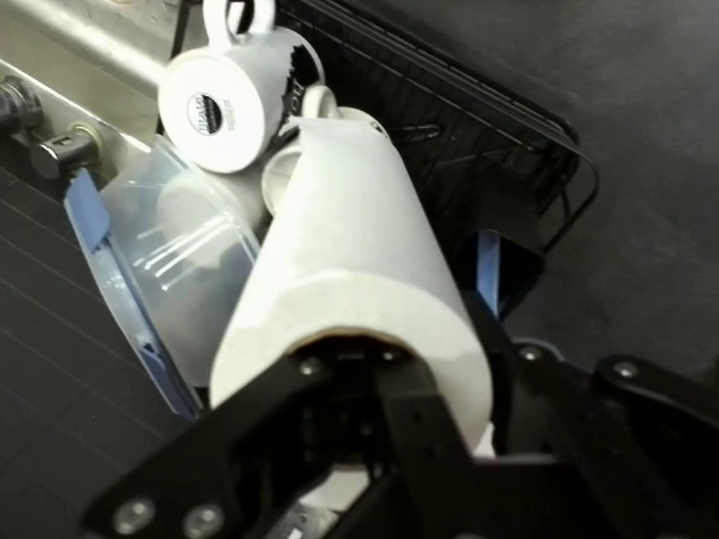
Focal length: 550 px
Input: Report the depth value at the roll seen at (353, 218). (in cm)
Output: 15.3 cm
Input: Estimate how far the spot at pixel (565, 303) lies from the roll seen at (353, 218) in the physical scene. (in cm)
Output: 42.0 cm
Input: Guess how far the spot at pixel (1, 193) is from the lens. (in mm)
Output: 686 mm
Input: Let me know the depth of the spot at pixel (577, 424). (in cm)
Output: 9.6 cm
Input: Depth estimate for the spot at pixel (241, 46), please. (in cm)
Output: 36.9 cm
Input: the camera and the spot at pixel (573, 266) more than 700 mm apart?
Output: no
